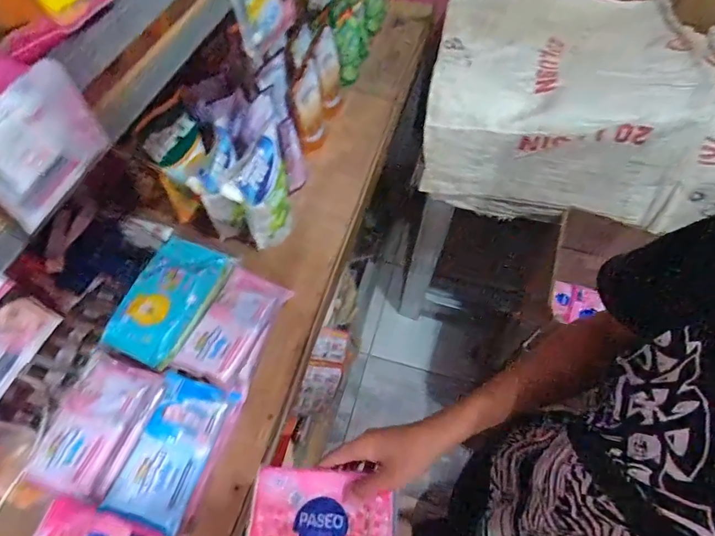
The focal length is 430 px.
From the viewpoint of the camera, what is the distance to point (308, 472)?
0.50 m

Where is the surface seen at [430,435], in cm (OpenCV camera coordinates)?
(8.3, 19.2, 49.3)

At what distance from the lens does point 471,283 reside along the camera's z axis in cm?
131.7

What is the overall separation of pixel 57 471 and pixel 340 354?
28.54 inches

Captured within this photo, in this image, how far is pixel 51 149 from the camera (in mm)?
360

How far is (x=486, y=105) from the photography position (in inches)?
32.94

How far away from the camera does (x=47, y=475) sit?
54.0cm

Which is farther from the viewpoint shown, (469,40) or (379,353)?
(379,353)

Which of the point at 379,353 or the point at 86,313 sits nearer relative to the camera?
the point at 86,313

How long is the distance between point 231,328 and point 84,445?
0.766 ft

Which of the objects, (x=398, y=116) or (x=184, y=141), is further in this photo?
(x=398, y=116)

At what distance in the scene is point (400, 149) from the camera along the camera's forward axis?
1.16 metres

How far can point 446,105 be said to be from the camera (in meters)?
0.83

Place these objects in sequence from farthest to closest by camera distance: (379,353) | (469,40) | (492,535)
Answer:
(379,353) → (469,40) → (492,535)

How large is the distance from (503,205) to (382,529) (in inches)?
27.84

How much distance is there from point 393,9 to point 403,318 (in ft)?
3.04

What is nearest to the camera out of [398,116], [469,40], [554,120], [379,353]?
[554,120]

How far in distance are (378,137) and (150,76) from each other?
57.6 centimetres

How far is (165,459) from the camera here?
55.6 cm

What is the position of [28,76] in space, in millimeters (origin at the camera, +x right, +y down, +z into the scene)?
(-258, -150, 339)

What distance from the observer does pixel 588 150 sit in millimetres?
830

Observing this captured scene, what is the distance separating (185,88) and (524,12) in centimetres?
75.6

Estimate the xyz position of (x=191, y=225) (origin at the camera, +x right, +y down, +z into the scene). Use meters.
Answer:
(-0.317, -0.082, 0.828)
